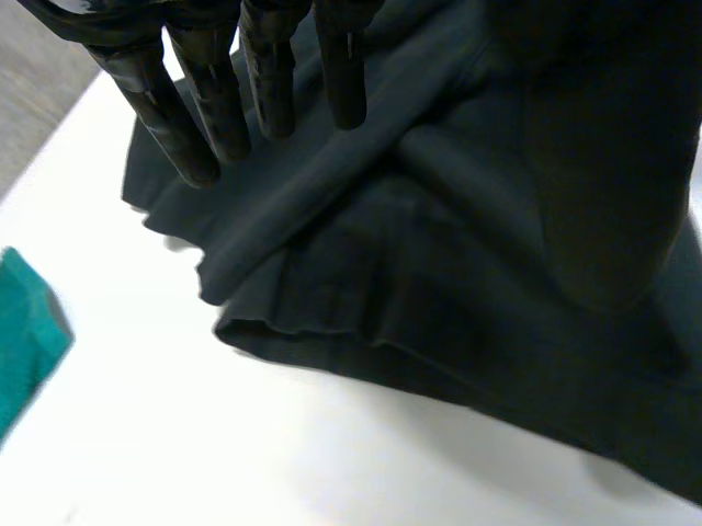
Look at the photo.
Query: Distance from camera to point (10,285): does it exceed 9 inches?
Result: Yep.
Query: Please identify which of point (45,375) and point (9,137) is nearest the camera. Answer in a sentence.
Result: From the camera's viewpoint, the closer of point (45,375) and point (9,137) is point (45,375).
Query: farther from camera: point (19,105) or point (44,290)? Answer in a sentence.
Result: Measured from the camera, the farther of point (19,105) and point (44,290) is point (19,105).
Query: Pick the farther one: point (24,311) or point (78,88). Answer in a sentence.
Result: Of point (24,311) and point (78,88), the one with the larger depth is point (78,88).
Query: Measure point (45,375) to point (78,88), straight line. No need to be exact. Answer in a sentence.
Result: A straight line from point (45,375) to point (78,88) would be 22 inches long.
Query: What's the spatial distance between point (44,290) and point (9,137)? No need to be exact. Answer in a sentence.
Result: The 3D distance between point (44,290) and point (9,137) comes to 16 inches.
